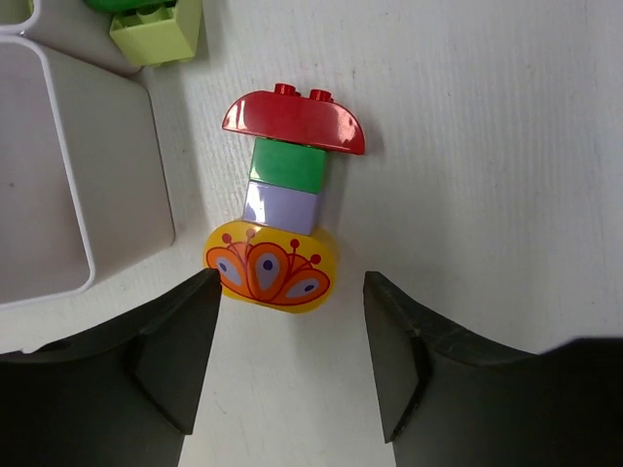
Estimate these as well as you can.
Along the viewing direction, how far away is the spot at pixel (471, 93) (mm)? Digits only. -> 180
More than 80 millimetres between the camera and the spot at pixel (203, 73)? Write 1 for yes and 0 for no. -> 1
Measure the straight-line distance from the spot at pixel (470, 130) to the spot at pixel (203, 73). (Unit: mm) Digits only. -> 137
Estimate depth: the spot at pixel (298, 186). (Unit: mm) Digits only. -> 170
